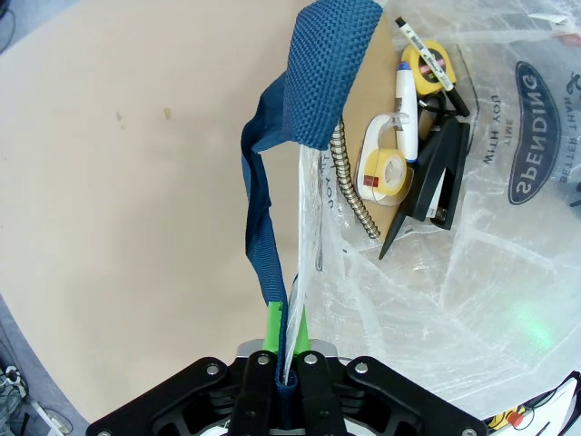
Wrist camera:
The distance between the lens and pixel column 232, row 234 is 14.3 inches.
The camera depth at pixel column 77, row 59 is 11.7 inches.
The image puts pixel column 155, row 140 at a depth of 13.1 inches.
